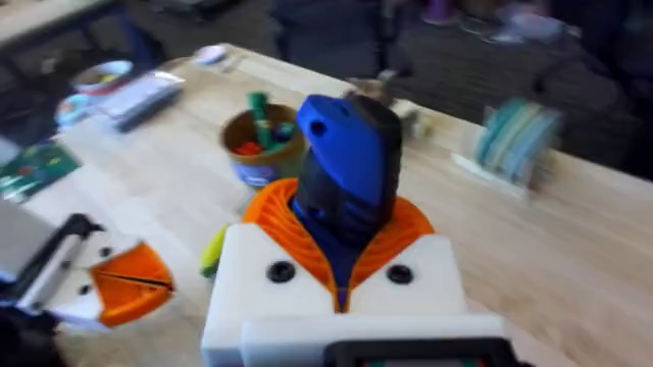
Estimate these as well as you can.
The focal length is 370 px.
Give the depth of the spot at (213, 92) relative to the camera. In m, please. Just the number.
0.907
Give the depth of the spot at (623, 276) relative to the camera. In m, please. Just the number.
0.451
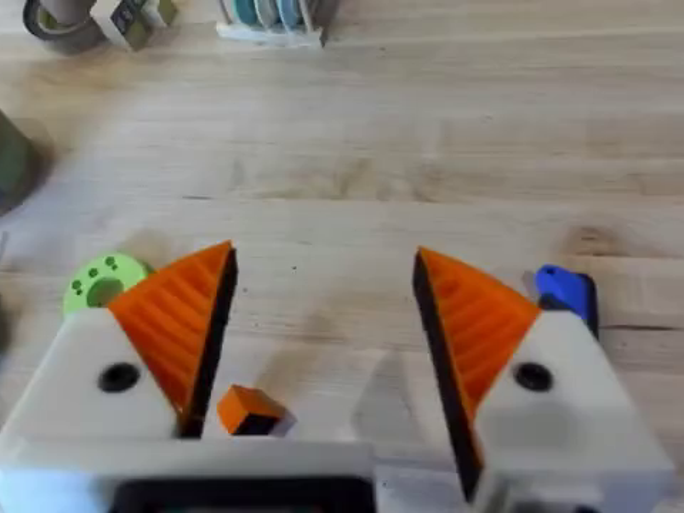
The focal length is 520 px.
Give the depth of the spot at (327, 97) relative to the camera. In m, please. Just the number.
0.536
Give the depth of the spot at (205, 431) relative to the camera. In m, please. Just the number.
0.437
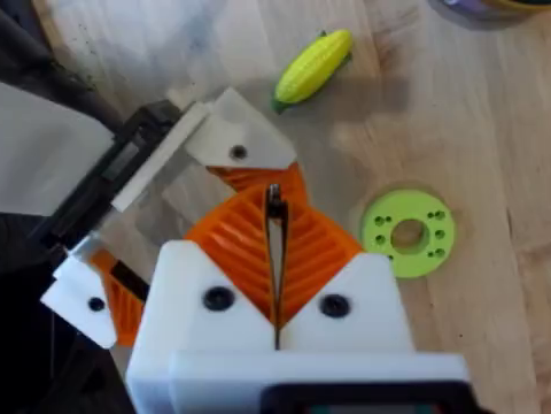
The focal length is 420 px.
Give the depth of the spot at (496, 376) relative to the camera. In m, please. Just the number.
0.474
Give the depth of the spot at (145, 298) relative to the camera. In m, please. Just the number.
0.269
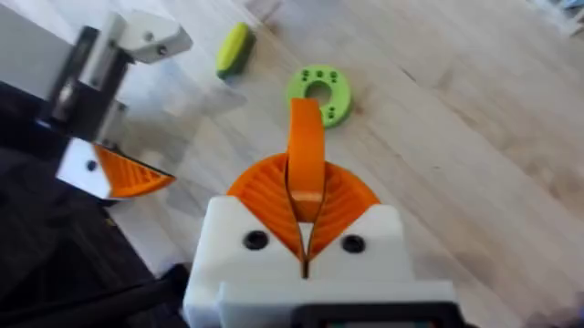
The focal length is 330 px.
Give the depth of the spot at (537, 183) relative to the camera. In m, please. Just the number.
0.404
Give the depth of the spot at (464, 194) relative to the camera. In m, please. Just the number.
0.414
